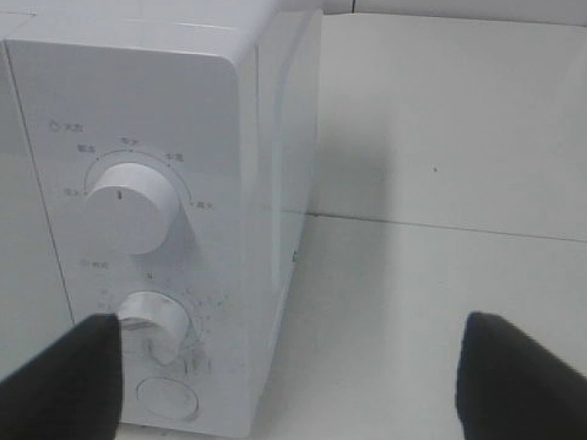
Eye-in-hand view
depth of the spot at pixel (429, 48) -> The depth is 91.6cm.
depth of the round button located at (166, 396) -> The depth is 35.1cm.
depth of the spot at pixel (223, 331) -> The depth is 31.5cm.
depth of the spot at pixel (211, 311) -> The depth is 30.7cm.
depth of the spot at pixel (443, 254) -> The depth is 52.9cm.
depth of the spot at pixel (364, 401) -> The depth is 40.6cm.
I need to know which of the spot at pixel (34, 213) and the spot at pixel (278, 329) is farther from the camera. -> The spot at pixel (278, 329) is further away.
